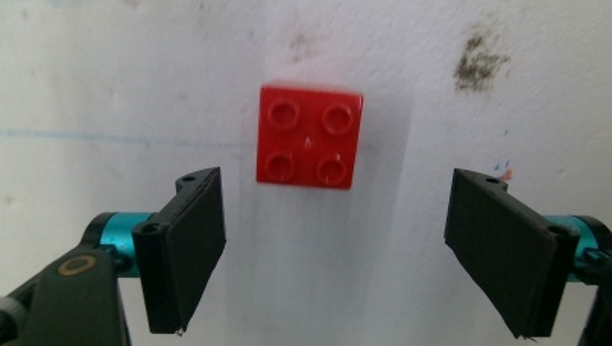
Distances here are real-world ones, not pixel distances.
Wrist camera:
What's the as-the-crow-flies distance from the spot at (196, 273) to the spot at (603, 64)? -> 7 inches
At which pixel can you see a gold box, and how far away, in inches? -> not in this picture
